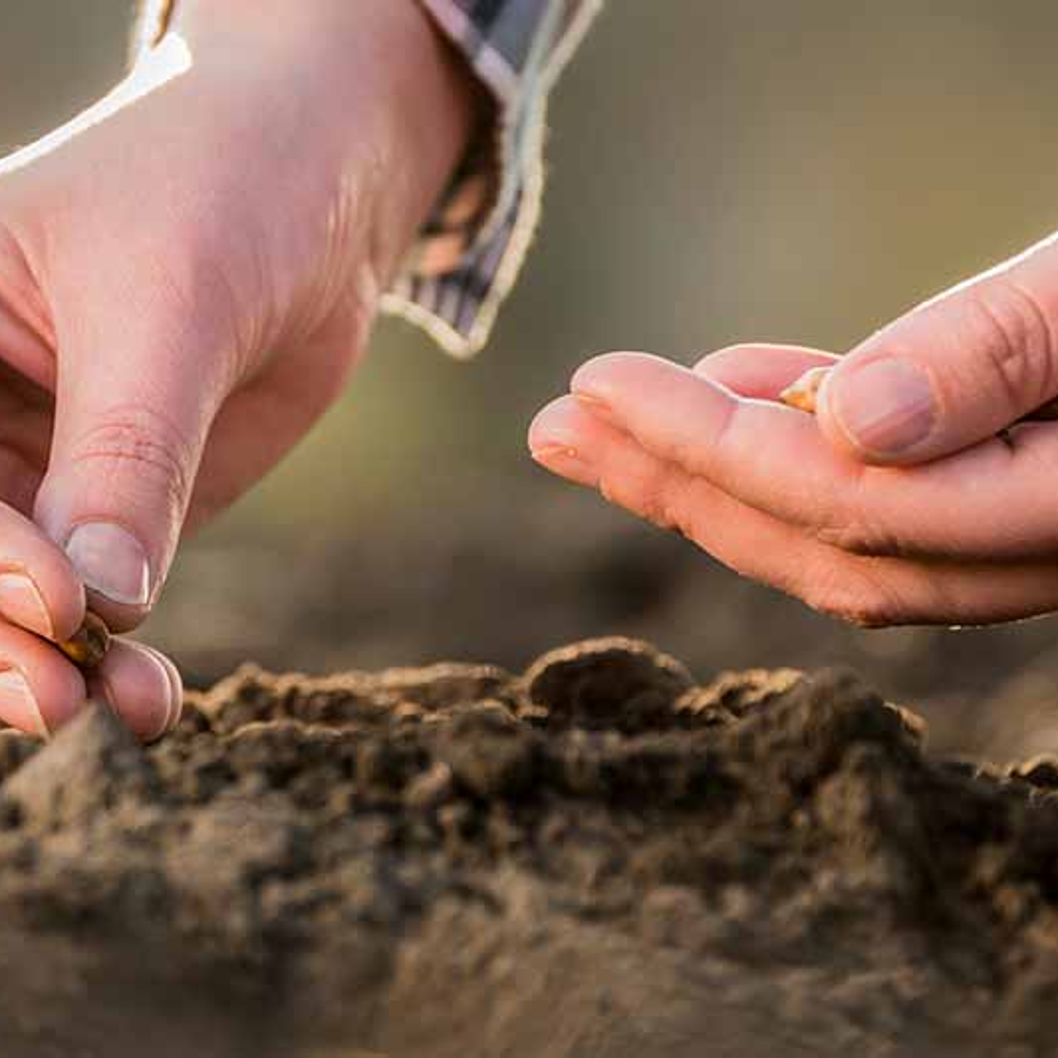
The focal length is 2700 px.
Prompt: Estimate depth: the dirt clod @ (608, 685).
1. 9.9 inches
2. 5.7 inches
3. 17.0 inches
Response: 3. 17.0 inches

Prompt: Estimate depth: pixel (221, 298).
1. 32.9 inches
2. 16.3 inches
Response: 2. 16.3 inches

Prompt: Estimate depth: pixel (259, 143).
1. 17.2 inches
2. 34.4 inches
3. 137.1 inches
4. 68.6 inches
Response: 1. 17.2 inches

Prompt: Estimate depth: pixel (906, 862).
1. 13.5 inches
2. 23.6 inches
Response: 1. 13.5 inches

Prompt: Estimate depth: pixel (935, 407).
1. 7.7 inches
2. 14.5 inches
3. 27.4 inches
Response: 2. 14.5 inches

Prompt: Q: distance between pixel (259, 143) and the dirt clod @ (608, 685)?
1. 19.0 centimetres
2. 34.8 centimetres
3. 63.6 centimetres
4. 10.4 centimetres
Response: 4. 10.4 centimetres

